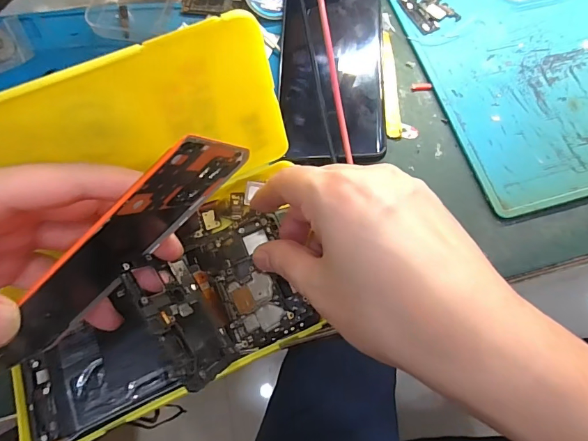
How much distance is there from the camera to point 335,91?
238mm

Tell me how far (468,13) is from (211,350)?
0.316m

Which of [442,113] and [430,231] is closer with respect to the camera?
[430,231]

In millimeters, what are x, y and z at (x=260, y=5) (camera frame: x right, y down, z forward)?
(-27, -178, 311)

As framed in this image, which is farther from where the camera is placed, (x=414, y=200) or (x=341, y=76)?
(x=341, y=76)

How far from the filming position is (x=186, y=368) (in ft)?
0.605

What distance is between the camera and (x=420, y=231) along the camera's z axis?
0.505 ft

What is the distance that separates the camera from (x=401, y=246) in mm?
148

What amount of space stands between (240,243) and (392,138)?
133 millimetres

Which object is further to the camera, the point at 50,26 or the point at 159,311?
the point at 50,26

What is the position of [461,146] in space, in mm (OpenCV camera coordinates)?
(119, -53, 270)

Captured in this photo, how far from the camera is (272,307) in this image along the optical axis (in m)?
0.228

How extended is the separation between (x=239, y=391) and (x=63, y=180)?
94.6 cm

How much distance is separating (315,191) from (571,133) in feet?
0.712

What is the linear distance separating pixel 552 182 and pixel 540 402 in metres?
0.177

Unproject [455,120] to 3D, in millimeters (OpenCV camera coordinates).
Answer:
(118, -73, 276)

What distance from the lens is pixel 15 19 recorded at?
330mm

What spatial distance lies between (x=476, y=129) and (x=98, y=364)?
0.281 meters

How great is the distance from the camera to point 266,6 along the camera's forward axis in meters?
0.312

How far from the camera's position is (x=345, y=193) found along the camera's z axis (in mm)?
160

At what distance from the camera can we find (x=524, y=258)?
24.4cm

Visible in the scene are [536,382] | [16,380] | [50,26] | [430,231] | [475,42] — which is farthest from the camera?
[50,26]

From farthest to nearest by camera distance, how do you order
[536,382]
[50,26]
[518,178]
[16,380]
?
1. [50,26]
2. [518,178]
3. [16,380]
4. [536,382]
